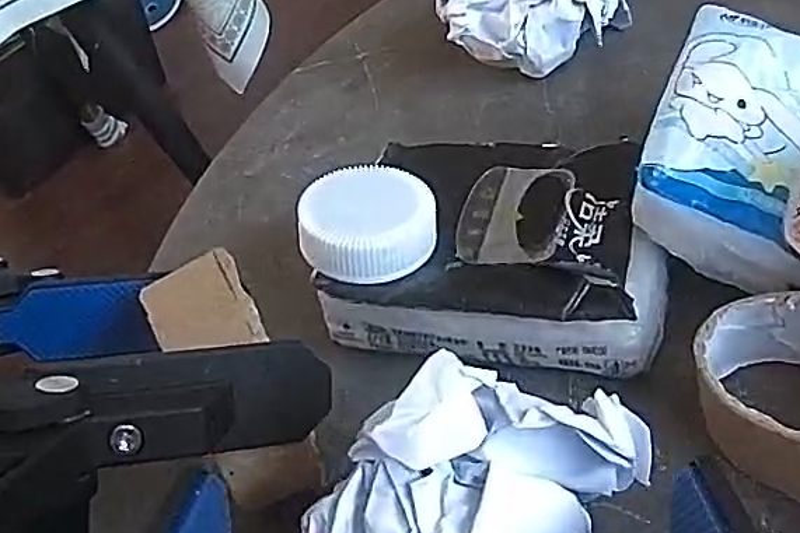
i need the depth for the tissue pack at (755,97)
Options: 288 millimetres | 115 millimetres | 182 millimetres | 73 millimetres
182 millimetres
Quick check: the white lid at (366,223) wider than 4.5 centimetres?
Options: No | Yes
No
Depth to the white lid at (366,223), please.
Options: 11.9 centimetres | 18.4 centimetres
18.4 centimetres
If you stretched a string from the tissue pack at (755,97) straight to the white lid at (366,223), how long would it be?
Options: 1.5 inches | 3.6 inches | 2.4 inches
3.6 inches
